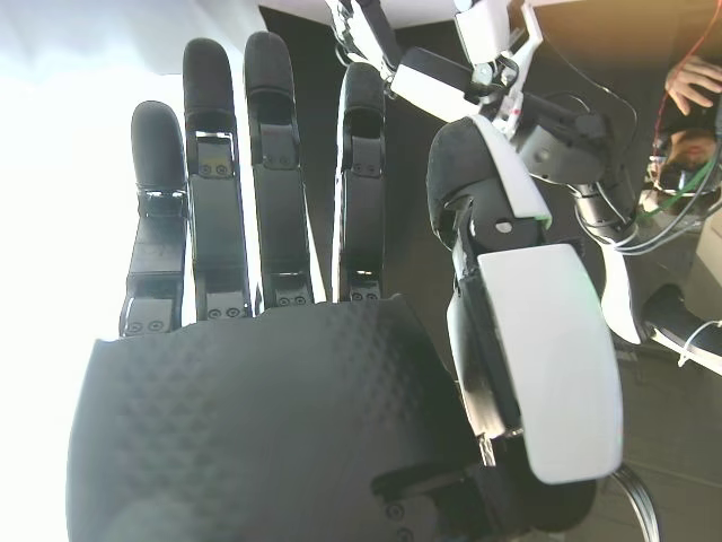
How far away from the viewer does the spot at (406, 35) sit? Approximately 88.8 centimeters.
